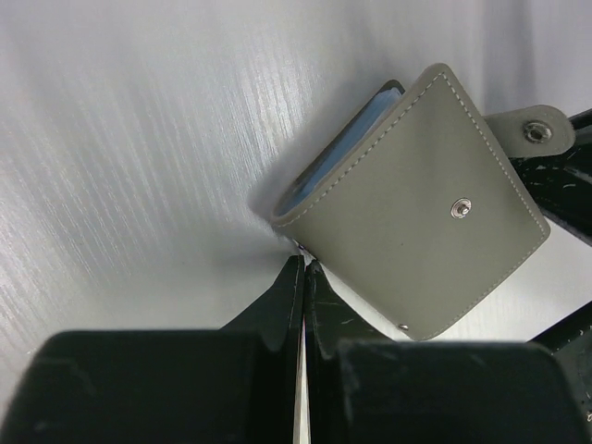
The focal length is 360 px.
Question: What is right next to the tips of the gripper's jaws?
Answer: A grey stitched card holder

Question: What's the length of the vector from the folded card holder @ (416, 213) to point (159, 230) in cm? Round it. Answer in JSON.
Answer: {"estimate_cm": 9}

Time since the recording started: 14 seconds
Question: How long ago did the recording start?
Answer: The recording started 14 seconds ago.

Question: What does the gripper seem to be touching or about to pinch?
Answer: The edge of the grey holder

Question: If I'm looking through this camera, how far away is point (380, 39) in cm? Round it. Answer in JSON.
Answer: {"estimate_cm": 14}

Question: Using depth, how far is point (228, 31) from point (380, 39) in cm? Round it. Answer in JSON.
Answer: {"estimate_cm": 6}

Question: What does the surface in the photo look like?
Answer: It is a smooth, pale surface with a faint streaky grain.

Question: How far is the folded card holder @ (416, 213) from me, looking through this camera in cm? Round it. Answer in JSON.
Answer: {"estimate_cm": 13}

